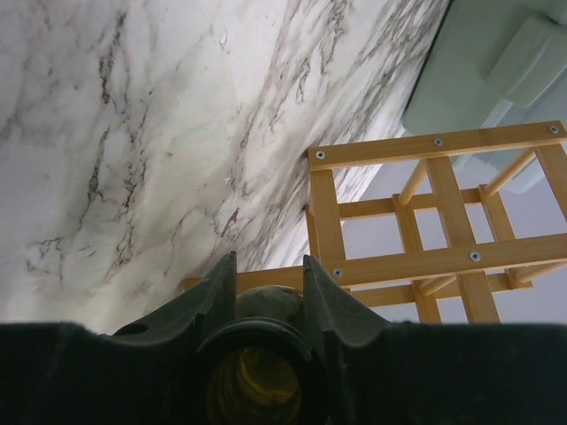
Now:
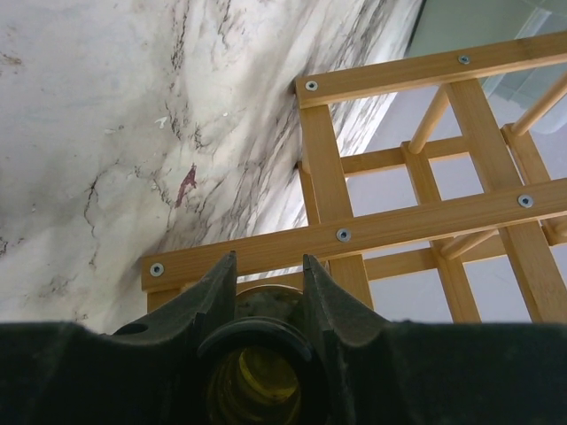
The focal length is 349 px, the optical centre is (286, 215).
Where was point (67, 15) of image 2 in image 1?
[198, 129]
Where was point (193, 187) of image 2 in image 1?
[234, 222]
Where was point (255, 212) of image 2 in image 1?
[271, 242]
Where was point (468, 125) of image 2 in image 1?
[438, 192]
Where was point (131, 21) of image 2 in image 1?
[226, 127]
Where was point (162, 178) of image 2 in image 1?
[218, 216]
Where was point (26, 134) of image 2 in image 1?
[161, 191]
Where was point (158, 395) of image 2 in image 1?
on the gripper
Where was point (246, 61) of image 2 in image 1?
[283, 139]
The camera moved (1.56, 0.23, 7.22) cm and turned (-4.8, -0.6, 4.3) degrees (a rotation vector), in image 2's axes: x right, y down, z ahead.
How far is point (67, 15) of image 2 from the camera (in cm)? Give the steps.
In image 1: (198, 129)
Lens distortion: small
Corrected for the turn = (198, 129) rotated by (4.8, 0.6, -4.3) degrees = (192, 105)
Parallax in x = 192 - 67 = 125 px
Pixels from centre = 192 - 286 = -94 px
Depth = (focal length * move right - pixels from centre * move ahead) / parallax = (349 * 1.56 - (-94) * 7.22) / 125 = (544.44 - (-678.68)) / 125 = 1223.12 / 125 = 9.8 cm
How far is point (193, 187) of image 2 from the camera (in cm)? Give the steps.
In image 1: (234, 222)
Lens distortion: small
Corrected for the turn = (234, 222) rotated by (4.8, 0.6, -4.3) degrees = (237, 197)
Parallax in x = 237 - 193 = 44 px
Pixels from centre = 237 - 286 = -49 px
Depth = (focal length * move right - pixels from centre * move ahead) / parallax = (349 * 1.56 - (-49) * 7.22) / 44 = (544.44 - (-353.78)) / 44 = 898.22 / 44 = 20.4 cm
